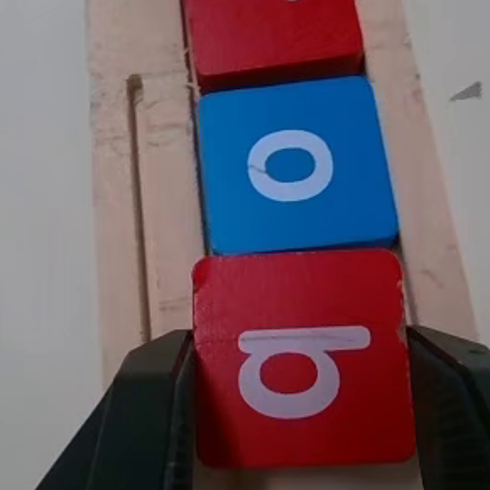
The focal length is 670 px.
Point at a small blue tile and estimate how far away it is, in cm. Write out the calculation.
Position in the image: (291, 152)
Edges: (201, 177), (385, 158)
Size in the image = √((385 - 201)² + (177 - 158)²) = 185 px
Actual size ≈ 3.3 cm
Distance from the camera = focal length × actual size / size in the image = 670 × 3.3 / 185 = 12.0 cm
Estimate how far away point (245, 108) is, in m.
0.12
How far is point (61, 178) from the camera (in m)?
0.14
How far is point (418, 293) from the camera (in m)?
0.12
